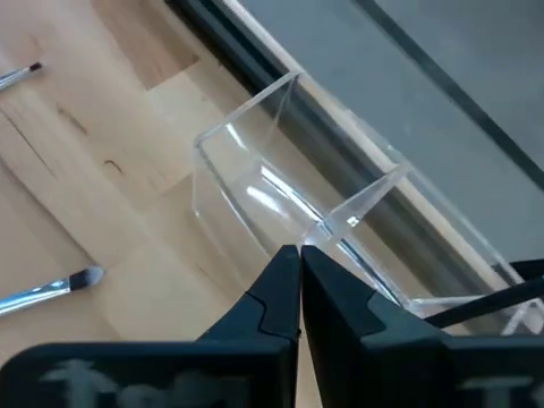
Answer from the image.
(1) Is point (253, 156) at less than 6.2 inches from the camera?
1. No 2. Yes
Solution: 1
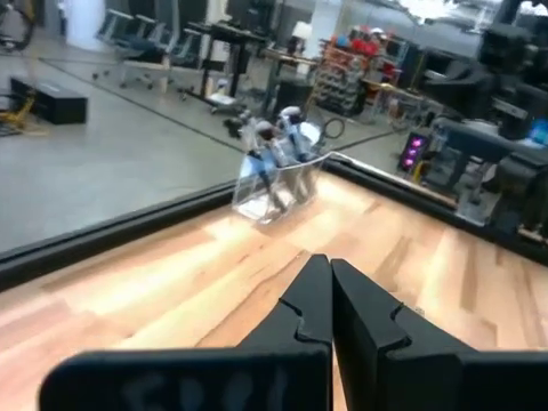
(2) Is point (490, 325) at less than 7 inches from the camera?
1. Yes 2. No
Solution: 2
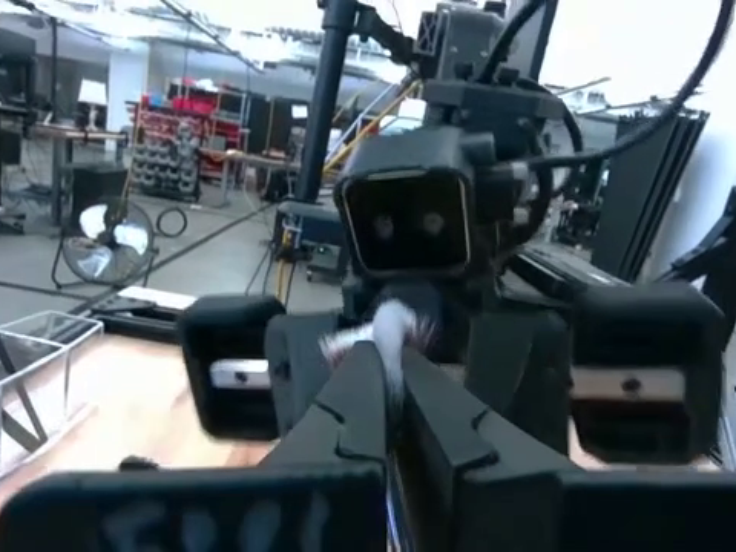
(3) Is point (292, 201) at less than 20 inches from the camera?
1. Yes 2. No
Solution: 2
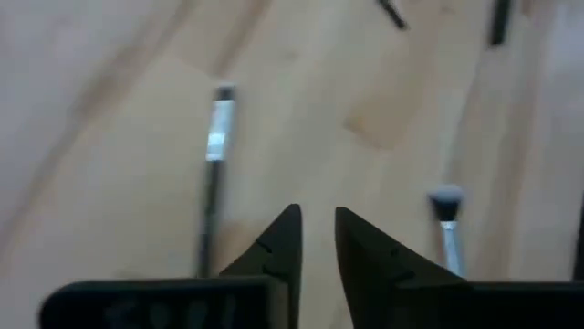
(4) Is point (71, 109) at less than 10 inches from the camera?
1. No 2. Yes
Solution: 2
